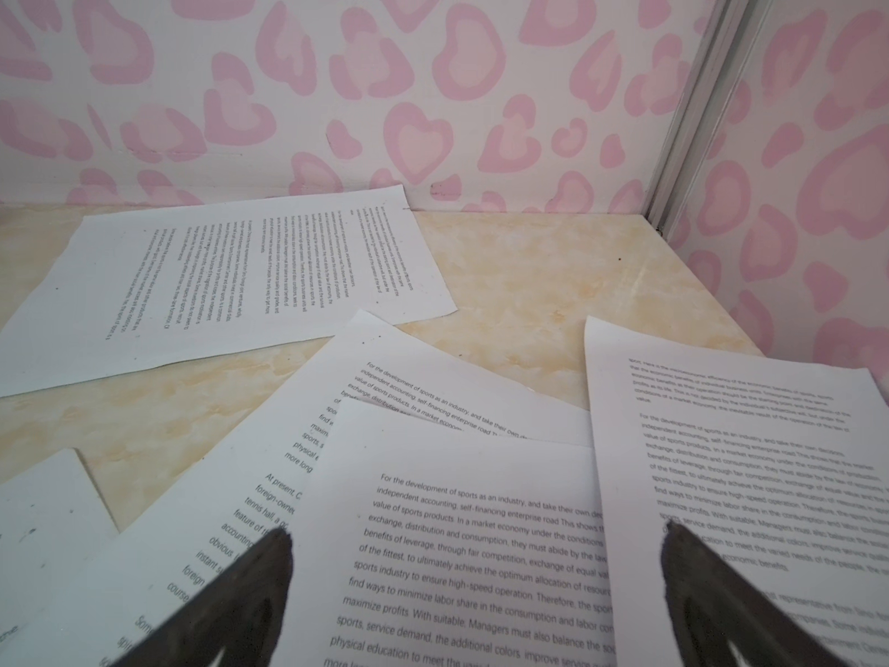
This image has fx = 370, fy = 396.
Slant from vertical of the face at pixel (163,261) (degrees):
90
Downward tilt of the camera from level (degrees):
42
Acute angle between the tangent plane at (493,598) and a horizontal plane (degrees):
2
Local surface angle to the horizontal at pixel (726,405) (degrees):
0
